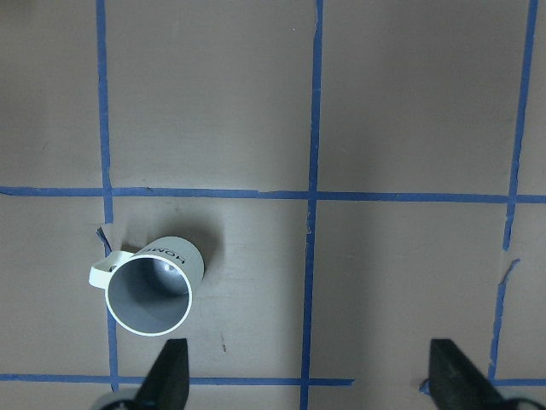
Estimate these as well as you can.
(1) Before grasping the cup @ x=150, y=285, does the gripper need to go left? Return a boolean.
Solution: True
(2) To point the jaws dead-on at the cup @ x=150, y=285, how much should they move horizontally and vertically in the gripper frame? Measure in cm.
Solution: The gripper should go 16.5 cm to the left and 7.3 cm down.
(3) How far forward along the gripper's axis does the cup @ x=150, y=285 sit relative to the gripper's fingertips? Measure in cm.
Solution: 30.7 cm ahead.
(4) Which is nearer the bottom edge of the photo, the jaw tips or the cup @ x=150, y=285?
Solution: The jaw tips are nearer the bottom of the photo than the cup @ x=150, y=285.
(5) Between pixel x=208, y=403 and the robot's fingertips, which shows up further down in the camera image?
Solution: In the camera image, pixel x=208, y=403 appears further down.
